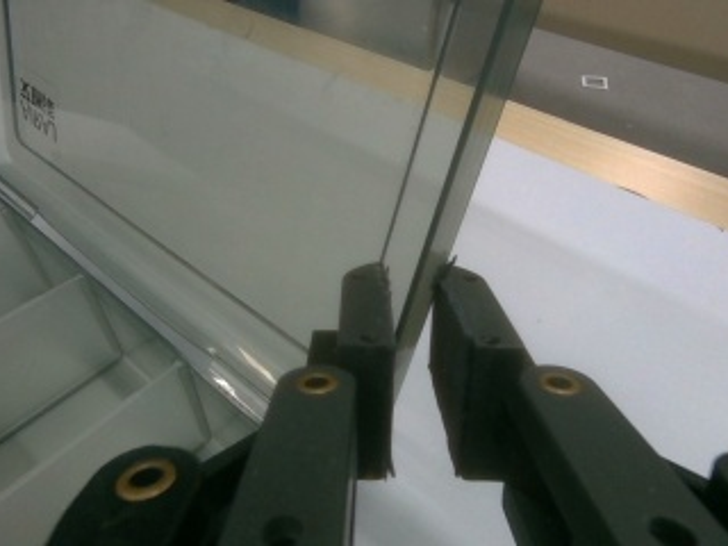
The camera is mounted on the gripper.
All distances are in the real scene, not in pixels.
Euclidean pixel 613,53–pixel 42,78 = 2556 millimetres.
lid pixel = 258,146
